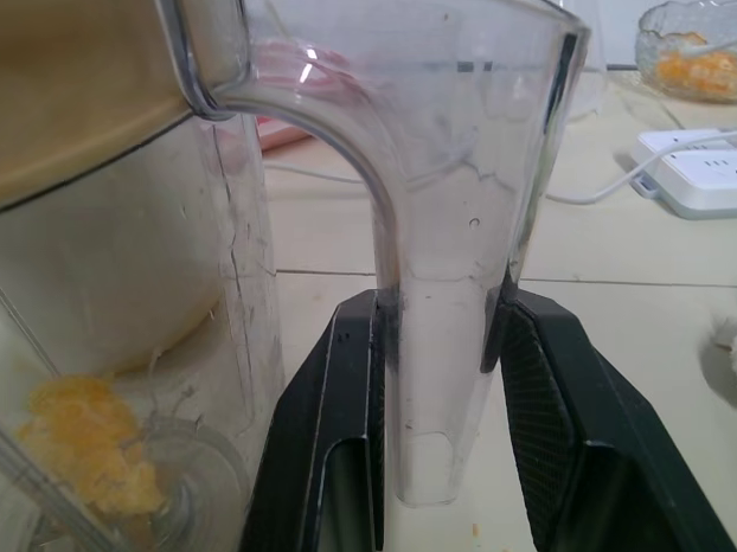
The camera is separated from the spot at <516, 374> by 7.8 cm.
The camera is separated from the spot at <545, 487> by 6.6 cm.
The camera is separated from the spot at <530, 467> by 7.1 cm.
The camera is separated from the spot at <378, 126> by 6.5 cm.
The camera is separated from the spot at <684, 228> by 30.4 cm.
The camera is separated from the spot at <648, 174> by 32.9 cm.
